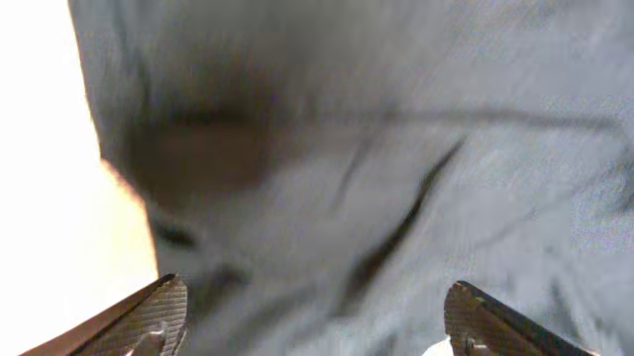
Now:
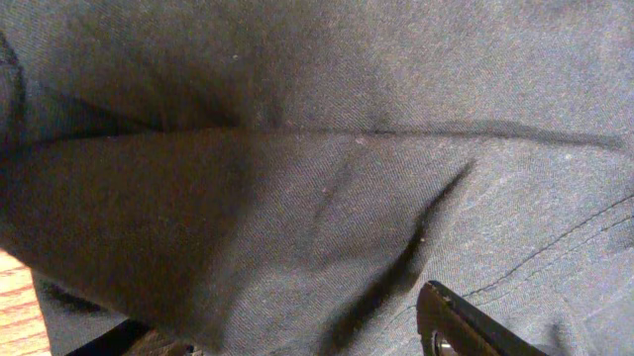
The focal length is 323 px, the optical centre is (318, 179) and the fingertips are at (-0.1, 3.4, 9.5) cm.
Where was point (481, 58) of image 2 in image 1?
[475, 57]
